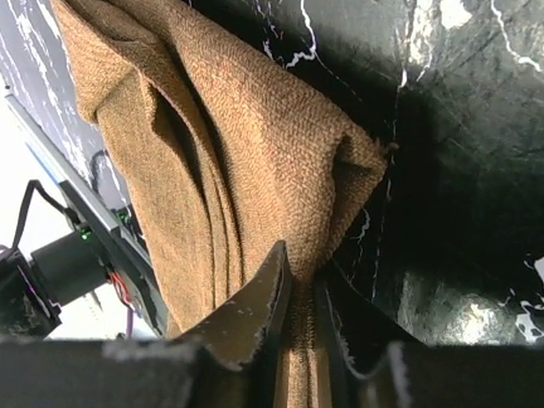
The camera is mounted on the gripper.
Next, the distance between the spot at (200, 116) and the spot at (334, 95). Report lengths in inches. about 1.9 inches
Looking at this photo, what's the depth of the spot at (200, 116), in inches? about 6.0 inches
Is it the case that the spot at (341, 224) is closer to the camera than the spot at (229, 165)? yes
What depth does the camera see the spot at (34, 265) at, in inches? about 18.7 inches
